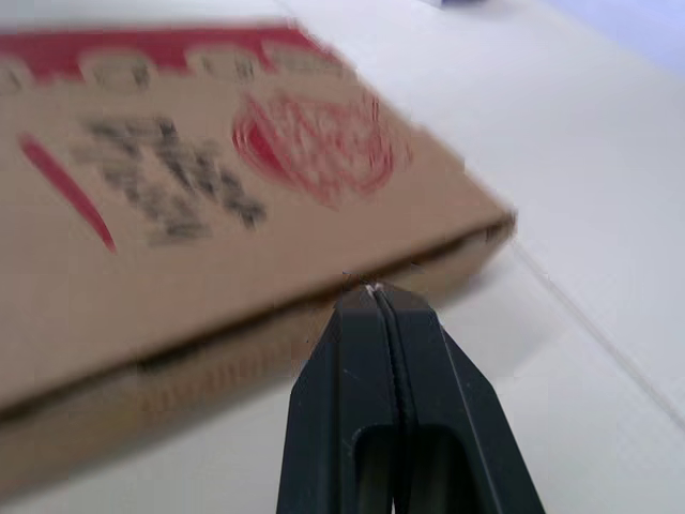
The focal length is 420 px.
Query: ok so the point at (270, 377) and the point at (443, 284), which one is further away from the camera in this shot
Result: point at (443, 284)
Query: So how far away from us is the point at (183, 281) in this picture in meters? Number only.
Result: 0.123
Query: The point at (273, 57) is it farther from camera than the point at (373, 258)? (yes/no)
Result: Yes.
Query: For this image, determine the depth of the point at (301, 420). [meters] Number only.
Result: 0.061
Query: Report the depth value at the point at (288, 244). [meters] Number only.
Result: 0.140
Query: The point at (183, 281) is how far from the point at (270, 377) in meters? Number only.
Result: 0.050
Query: What's the spatial distance between the point at (443, 284) and the point at (288, 244) in meters? Number only.
Result: 0.078
